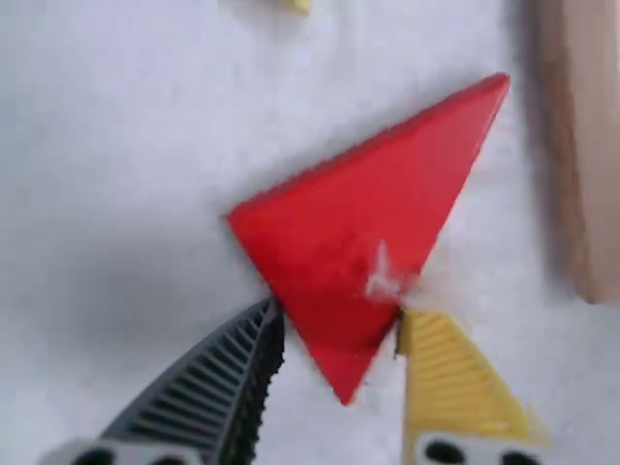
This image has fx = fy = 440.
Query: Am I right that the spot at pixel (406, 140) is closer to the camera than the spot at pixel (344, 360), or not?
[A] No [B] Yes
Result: [B] Yes
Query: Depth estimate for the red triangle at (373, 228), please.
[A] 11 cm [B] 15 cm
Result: [A] 11 cm
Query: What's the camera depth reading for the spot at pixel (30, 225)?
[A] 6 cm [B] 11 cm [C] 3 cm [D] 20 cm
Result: [B] 11 cm
